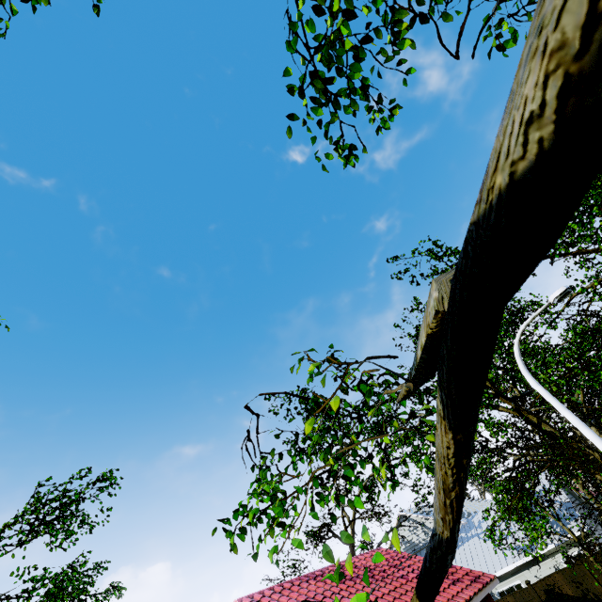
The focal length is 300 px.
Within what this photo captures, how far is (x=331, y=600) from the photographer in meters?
11.9

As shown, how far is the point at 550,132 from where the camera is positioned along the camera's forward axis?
54 cm

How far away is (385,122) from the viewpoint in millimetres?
4395

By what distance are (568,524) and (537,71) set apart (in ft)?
95.3

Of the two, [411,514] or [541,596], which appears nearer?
[541,596]

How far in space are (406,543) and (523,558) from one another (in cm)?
1105

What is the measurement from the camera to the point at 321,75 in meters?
3.35

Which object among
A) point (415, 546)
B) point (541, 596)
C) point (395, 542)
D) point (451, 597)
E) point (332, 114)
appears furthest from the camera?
point (415, 546)

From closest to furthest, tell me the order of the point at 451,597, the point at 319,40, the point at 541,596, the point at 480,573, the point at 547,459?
the point at 319,40
the point at 547,459
the point at 451,597
the point at 480,573
the point at 541,596

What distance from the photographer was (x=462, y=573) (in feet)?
48.7

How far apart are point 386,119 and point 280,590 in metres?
17.4

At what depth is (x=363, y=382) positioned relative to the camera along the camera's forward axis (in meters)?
3.41

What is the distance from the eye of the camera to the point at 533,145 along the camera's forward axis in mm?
567

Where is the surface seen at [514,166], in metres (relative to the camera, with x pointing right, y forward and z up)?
(0.43, 0.60, 0.27)

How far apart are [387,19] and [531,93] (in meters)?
3.53

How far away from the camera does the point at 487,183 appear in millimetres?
697

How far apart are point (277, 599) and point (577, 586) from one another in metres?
17.8

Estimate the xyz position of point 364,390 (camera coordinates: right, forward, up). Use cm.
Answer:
(65, 310, -93)

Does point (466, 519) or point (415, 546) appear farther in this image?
point (415, 546)

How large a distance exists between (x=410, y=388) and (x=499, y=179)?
4.99 feet

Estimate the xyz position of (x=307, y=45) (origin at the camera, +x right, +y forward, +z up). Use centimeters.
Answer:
(7, 359, 305)

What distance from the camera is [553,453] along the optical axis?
369 inches
